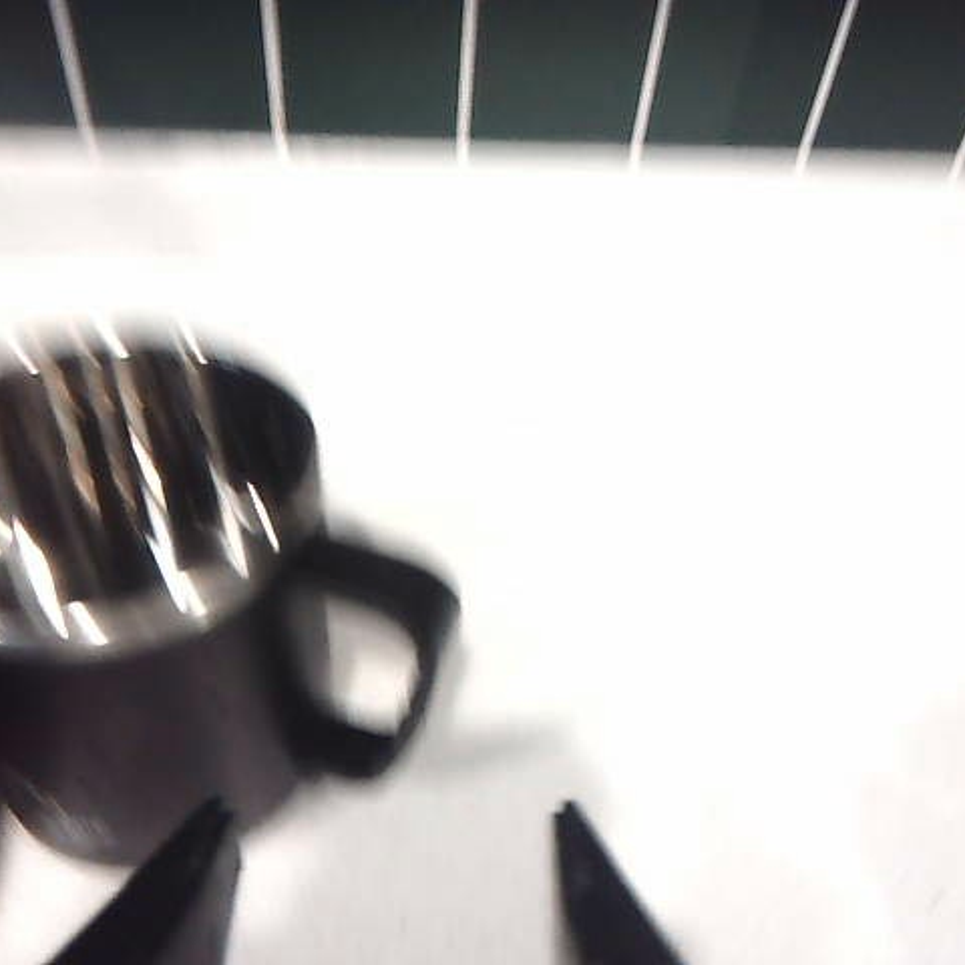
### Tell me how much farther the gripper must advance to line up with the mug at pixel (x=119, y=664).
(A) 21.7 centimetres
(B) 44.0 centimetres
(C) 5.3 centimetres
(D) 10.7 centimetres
C

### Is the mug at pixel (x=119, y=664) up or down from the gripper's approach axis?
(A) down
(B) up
A

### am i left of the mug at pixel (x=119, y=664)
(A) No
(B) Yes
A

